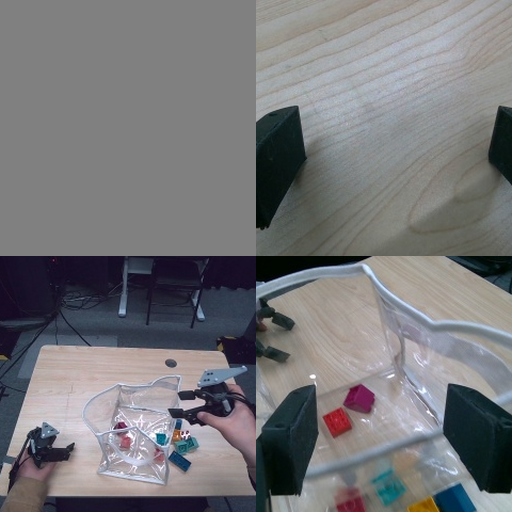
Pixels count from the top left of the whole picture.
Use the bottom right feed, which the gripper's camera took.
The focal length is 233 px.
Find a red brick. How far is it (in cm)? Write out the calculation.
Pixel: (338, 421)
Edges: (332, 410), (343, 432)
Span in pixels = sqrt((343 - 332)**2 + (432 - 410)**2) = 25 px
Physical span ~ 3.5 cm
Depth = focal length * physical span / span in pixels = 233 * 3.5 / 25 = 32.6 cm
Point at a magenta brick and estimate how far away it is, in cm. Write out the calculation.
Pixel: (360, 398)
Edges: (348, 392), (373, 405)
Span in pixels = sqrt((373 - 348)**2 + (405 - 392)**2) = 28 px
Physical span ~ 4.3 cm
Depth = focal length * physical span / span in pixels = 233 * 4.3 / 28 = 35.8 cm
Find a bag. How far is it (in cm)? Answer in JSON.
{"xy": [282, 338], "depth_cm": 45.3}
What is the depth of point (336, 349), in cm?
42.7
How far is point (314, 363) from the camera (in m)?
0.413
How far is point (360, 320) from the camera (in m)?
0.464
